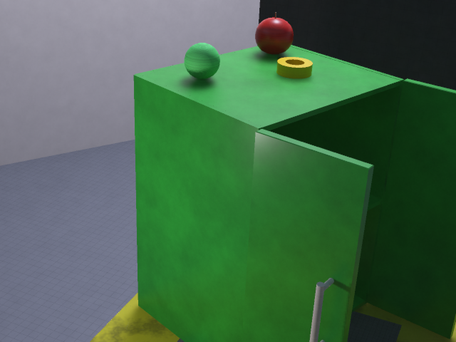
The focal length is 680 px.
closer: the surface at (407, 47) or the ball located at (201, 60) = The ball located at (201, 60).
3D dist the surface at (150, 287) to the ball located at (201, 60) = 0.44 m.
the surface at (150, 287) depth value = 1.23 m.
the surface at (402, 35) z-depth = 1.51 m.
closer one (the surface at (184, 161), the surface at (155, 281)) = The surface at (184, 161).
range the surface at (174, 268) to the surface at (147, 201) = 0.12 m.
